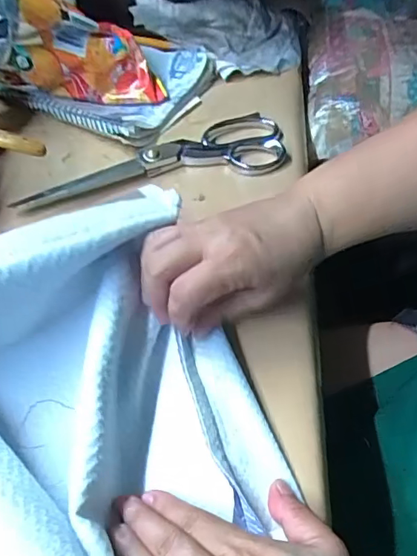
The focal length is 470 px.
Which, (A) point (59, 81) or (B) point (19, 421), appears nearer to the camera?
(B) point (19, 421)

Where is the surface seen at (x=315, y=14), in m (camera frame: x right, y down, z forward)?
(0.141, -0.311, 0.659)

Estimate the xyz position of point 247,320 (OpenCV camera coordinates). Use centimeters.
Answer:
(2.8, 3.2, 32.1)

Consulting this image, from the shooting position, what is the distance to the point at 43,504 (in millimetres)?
220

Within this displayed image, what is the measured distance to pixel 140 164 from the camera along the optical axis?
451 mm

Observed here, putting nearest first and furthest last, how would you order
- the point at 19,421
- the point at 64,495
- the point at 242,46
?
the point at 64,495 → the point at 19,421 → the point at 242,46

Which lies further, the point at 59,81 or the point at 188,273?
the point at 59,81

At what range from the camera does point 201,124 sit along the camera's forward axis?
50.7 centimetres

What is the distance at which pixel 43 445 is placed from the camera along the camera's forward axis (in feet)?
0.917

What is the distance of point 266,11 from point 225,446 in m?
0.499

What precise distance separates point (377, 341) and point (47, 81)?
0.393m

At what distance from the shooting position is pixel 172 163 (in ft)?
1.496

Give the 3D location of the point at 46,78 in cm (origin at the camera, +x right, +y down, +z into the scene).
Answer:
(-14.0, -16.9, 50.7)

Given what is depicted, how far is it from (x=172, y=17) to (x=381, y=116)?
236 mm

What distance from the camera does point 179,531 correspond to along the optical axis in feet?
0.721

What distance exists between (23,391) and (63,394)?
0.95 inches

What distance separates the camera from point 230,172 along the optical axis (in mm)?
456

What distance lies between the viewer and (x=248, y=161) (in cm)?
45.4

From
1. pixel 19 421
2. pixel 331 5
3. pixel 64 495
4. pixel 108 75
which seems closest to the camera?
pixel 64 495

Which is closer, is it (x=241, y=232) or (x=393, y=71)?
(x=241, y=232)

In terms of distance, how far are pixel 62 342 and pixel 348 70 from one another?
42.5cm

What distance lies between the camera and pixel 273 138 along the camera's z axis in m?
0.466

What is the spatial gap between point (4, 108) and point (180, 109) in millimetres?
170
